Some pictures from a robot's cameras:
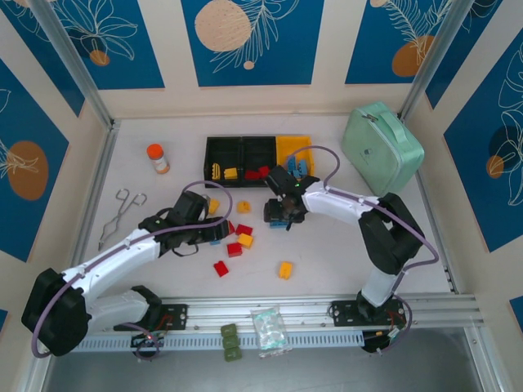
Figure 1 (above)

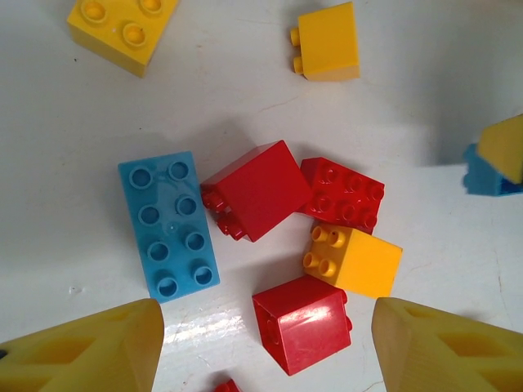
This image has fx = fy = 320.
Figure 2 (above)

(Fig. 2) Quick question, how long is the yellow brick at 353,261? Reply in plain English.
Approximately 5.0 cm.
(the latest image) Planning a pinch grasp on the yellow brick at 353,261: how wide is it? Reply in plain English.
About 3.1 cm.
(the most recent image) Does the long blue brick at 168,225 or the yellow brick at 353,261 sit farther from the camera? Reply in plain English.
That would be the yellow brick.
